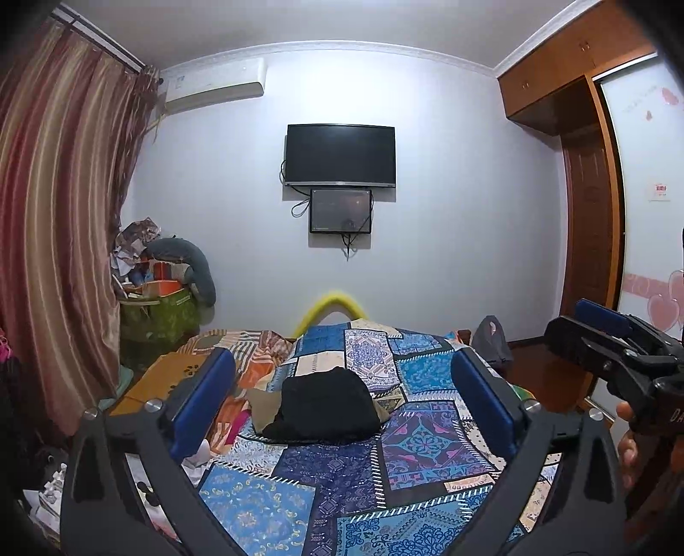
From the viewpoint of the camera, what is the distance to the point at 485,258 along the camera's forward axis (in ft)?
5.997

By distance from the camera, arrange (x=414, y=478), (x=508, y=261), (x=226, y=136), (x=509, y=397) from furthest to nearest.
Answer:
(x=508, y=261) > (x=226, y=136) > (x=414, y=478) > (x=509, y=397)

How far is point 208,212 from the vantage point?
167.8 cm

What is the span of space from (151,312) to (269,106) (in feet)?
5.323

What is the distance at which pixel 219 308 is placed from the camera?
1.780 meters

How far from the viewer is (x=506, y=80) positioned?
145.3 centimetres

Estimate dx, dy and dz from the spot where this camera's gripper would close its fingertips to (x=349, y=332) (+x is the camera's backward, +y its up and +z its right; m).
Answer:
(-0.880, -0.186, 0.027)

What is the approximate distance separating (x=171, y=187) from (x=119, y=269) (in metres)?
0.736

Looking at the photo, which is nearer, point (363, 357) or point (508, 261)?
point (363, 357)

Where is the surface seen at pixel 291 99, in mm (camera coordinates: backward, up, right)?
(-1582, 1297, -379)

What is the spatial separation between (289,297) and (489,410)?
176.7 cm

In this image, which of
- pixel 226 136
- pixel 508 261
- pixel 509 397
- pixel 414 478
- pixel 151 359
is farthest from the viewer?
pixel 508 261

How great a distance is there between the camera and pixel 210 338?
3.736 ft

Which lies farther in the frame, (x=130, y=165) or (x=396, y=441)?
(x=130, y=165)

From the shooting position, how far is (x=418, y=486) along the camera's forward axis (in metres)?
0.316

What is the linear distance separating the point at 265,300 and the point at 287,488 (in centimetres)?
154.0

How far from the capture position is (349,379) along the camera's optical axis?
2.219 ft

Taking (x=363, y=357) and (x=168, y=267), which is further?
(x=168, y=267)

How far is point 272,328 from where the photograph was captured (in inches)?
71.97

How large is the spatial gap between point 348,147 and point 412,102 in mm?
669

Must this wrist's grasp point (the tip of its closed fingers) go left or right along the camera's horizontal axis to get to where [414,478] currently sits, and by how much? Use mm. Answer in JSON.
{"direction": "right", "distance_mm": 122}

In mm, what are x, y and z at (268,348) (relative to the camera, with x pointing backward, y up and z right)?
(-1151, -333, -344)

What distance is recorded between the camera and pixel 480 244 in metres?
1.809

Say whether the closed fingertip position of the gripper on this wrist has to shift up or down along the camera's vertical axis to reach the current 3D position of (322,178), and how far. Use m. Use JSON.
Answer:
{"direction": "up", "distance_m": 0.669}

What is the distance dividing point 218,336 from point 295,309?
27.99 inches

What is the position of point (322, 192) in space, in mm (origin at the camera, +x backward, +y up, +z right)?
(-1636, 539, -133)

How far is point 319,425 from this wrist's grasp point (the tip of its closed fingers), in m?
0.477
